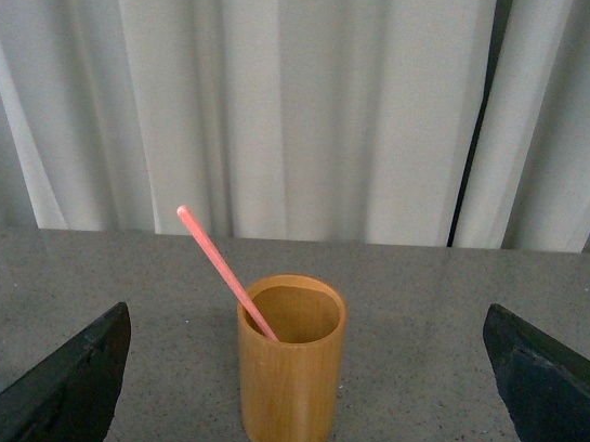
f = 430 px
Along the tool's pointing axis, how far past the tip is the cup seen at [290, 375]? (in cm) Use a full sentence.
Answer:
Moving straight along its axis, the tool tip reaches the level of the cup seen at [290, 375] after 13.1 cm.
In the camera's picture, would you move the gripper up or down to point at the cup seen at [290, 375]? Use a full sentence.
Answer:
In the wrist camera frame, the gripper points at the cup seen at [290, 375] by going down.
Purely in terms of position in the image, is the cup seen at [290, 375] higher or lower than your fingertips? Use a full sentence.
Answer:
In the image, the cup seen at [290, 375] appears lower than the fingertips.
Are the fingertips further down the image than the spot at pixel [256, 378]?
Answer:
No.
